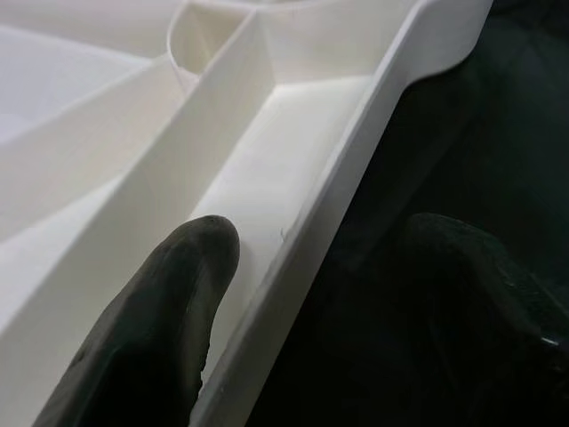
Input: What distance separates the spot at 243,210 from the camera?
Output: Looks like 13.3 cm.
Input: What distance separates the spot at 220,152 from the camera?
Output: Looks like 14.8 cm.
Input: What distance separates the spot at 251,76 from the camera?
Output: Looks like 15.7 cm.
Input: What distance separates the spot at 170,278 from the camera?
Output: Looks like 6.5 cm.
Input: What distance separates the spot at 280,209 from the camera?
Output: Looks like 12.7 cm.
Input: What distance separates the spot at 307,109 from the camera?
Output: Looks like 15.8 cm.
